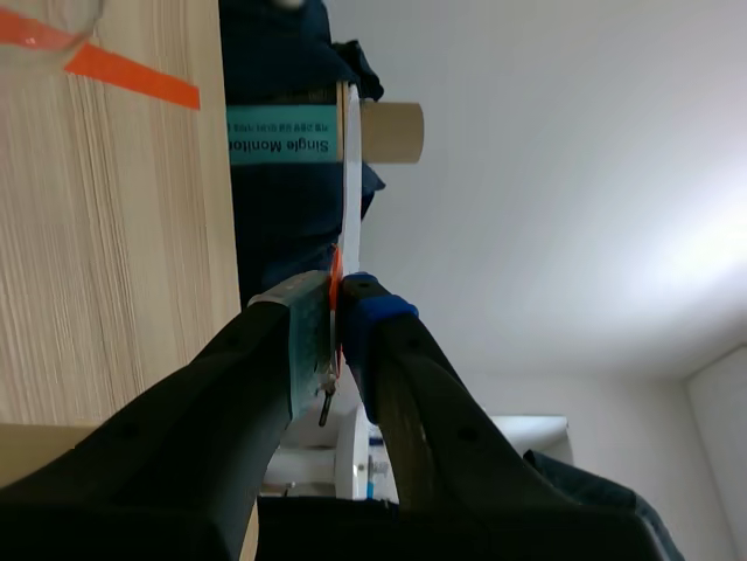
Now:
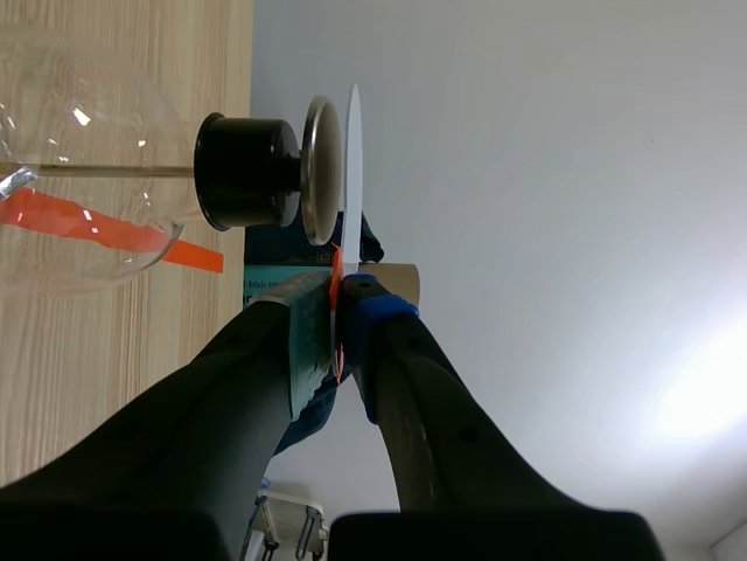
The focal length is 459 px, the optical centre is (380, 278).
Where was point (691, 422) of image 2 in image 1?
[690, 272]
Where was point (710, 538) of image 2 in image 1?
[685, 373]
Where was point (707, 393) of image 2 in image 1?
[712, 244]
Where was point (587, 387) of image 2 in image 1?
[592, 239]
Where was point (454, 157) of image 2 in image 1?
out of view
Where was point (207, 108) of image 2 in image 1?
out of view
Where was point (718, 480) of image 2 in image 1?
[704, 325]
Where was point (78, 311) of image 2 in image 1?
[18, 143]
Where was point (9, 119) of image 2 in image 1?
out of view
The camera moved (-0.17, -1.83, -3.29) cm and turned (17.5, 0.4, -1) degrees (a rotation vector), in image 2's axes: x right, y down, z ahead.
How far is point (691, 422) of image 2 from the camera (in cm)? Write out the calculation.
Match in image 1: (690, 272)
Lens distortion: small
Without the rotation = (690, 272) rotated by (-17.5, -0.4, 1) degrees = (698, 422)
Disparity in x = 698 - 691 = 7 px, too small to triangulate
Depth by eye ≈ 151.2 cm
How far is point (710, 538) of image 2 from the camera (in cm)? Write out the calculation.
Match in image 1: (685, 373)
Lens distortion: small
Without the rotation = (685, 373) rotated by (-17.5, -0.4, 1) degrees = (714, 540)
Disparity in x = 714 - 710 = 4 px, too small to triangulate
Depth by eye ≈ 207.6 cm
